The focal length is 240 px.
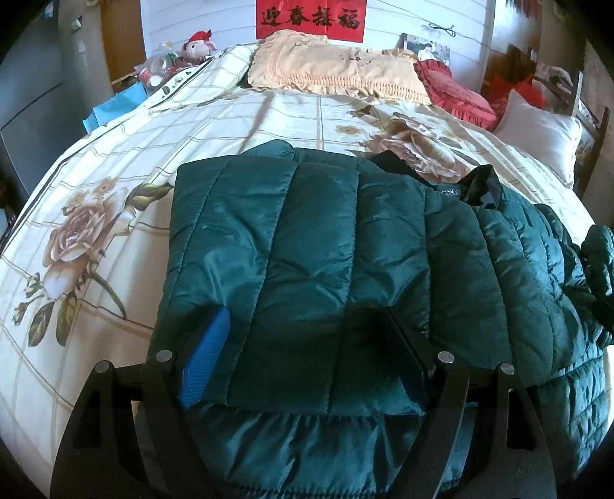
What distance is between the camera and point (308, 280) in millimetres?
111

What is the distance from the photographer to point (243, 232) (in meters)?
0.12

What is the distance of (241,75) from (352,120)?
0.59 meters

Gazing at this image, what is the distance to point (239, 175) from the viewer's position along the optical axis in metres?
0.14

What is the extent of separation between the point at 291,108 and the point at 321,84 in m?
0.39

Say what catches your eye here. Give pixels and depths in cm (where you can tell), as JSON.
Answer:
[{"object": "peach fringed pillow", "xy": [334, 65], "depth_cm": 62.4}, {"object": "green puffer jacket", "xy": [326, 245], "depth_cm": 12.1}, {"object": "floral bedspread", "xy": [96, 184]}]

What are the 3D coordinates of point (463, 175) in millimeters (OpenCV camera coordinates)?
(218, -104, 258)

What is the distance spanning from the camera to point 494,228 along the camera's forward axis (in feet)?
0.45

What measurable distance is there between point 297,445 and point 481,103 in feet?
3.43

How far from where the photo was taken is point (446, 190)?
20.2 centimetres

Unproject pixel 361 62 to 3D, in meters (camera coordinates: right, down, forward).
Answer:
(0.206, -0.672, 0.626)

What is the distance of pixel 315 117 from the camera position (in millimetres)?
363

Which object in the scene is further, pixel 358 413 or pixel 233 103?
pixel 233 103

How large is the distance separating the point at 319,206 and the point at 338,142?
21.6 centimetres

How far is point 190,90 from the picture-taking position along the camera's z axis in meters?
0.59

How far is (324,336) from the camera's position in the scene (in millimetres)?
98

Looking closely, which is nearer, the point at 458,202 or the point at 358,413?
the point at 358,413

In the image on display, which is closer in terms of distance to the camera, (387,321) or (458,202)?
(387,321)
